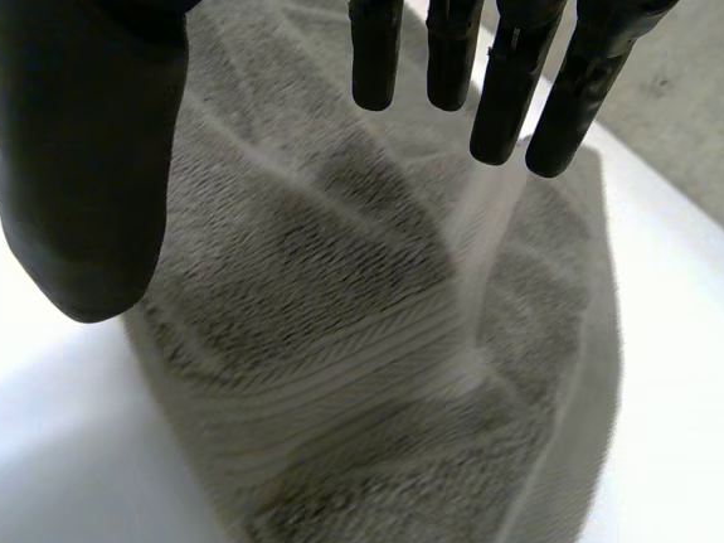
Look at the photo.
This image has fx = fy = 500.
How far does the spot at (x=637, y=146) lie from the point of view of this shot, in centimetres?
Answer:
Approximately 60.3 cm.
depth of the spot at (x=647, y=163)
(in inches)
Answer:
Approximately 23.6 in.
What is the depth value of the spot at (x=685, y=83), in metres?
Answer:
Approximately 0.555 m.
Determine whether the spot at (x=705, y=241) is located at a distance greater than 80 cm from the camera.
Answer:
No.
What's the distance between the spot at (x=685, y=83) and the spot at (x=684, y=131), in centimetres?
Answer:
Approximately 5.3 cm.
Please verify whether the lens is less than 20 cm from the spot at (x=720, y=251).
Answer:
No.
